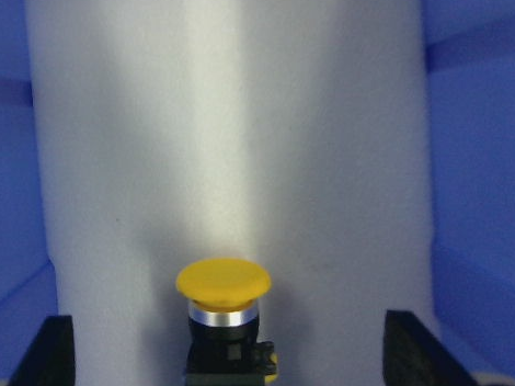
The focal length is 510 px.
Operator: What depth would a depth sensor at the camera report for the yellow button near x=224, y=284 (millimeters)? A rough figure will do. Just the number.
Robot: 232
